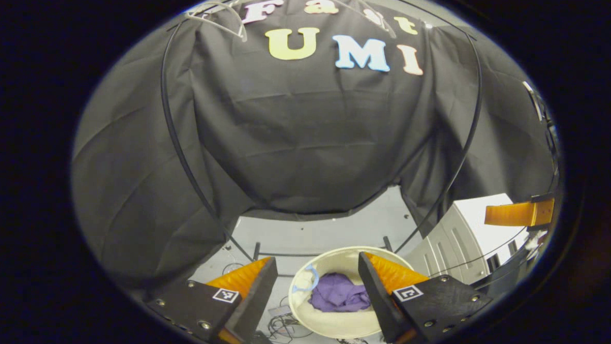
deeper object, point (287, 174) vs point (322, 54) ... Point (287, 174)
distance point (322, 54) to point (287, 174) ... 89 centimetres
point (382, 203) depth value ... 127 centimetres
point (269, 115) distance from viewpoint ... 89 centimetres
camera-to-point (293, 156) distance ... 103 centimetres
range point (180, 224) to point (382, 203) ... 151 centimetres
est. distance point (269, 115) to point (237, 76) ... 35 centimetres
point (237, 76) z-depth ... 75 centimetres
